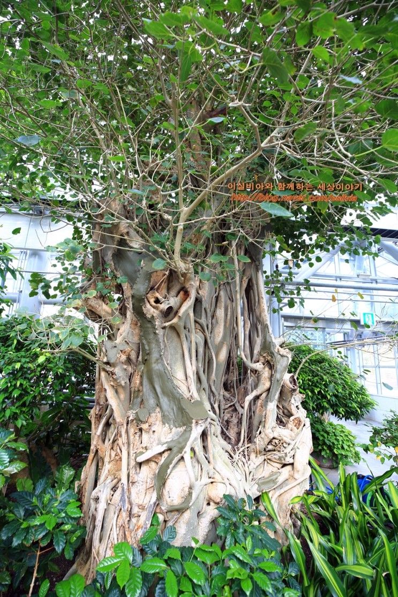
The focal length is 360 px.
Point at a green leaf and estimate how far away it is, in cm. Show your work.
Pixel: (275, 66)
Edge pixels: (264, 47), (285, 83)
Apparent span = √((285 - 264)² + (83 - 47)²) = 42 px
Physical span ≈ 17.0 cm
Distance = focal length · physical span / apparent span = 360 · 17.0 / 42 = 145.7 cm
